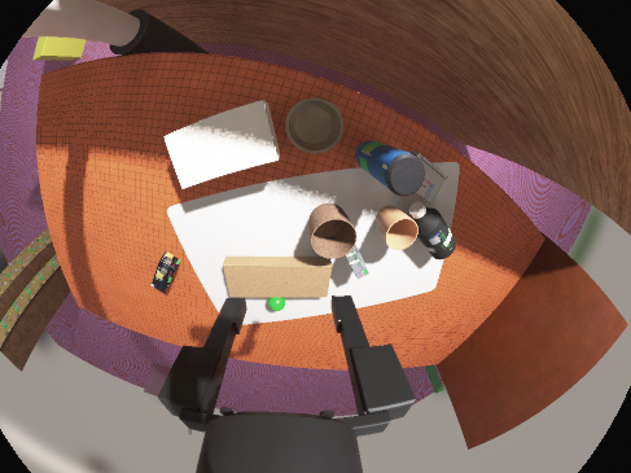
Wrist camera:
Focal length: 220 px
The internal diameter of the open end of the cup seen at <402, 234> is 59 millimetres.
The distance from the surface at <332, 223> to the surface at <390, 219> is 108 millimetres.
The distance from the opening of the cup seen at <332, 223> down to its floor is 65 millimetres.
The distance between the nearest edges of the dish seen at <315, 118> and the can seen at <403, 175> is 36 millimetres.
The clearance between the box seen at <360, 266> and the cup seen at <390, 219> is 49 millimetres.
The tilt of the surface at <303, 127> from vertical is 90°.
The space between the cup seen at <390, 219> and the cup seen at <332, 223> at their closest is 51 millimetres.
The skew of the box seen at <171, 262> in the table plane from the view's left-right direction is 49°.
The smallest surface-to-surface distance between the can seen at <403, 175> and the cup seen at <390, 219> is 70 millimetres.
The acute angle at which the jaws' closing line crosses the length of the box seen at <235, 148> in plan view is 10°.
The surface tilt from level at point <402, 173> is 0°.
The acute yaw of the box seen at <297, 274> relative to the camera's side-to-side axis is 5°.
